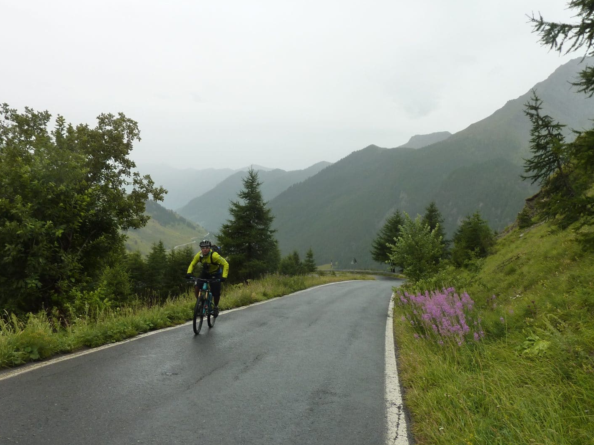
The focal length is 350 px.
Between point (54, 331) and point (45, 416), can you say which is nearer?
point (45, 416)

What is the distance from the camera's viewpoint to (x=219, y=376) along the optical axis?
524 centimetres

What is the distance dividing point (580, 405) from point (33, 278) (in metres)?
12.2

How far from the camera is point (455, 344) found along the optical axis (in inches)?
226

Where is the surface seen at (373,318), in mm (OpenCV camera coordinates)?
(2575, 3202, 11407)

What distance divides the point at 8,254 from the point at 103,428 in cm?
897

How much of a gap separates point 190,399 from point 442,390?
3.17 m

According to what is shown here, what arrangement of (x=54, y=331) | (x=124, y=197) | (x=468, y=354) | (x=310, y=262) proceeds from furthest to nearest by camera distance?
(x=310, y=262), (x=124, y=197), (x=54, y=331), (x=468, y=354)

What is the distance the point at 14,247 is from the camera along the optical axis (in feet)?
32.8

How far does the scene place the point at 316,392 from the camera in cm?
475

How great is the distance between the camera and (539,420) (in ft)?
10.1

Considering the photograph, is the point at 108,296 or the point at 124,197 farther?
the point at 124,197

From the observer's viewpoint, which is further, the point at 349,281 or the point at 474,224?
the point at 349,281

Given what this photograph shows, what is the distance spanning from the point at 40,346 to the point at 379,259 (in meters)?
47.3

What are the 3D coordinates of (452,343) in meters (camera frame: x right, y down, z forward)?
(2.67, 2.08, 5.77)

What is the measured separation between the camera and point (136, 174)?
19237 millimetres

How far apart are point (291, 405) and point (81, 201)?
10319mm

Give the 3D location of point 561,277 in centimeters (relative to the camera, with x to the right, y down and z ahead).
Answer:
(551, 114, 693)

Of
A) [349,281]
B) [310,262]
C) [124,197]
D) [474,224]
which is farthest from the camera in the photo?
[310,262]

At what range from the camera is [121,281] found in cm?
3053

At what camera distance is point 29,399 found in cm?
426

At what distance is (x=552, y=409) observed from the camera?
3.08 meters

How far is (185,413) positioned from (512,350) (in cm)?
442
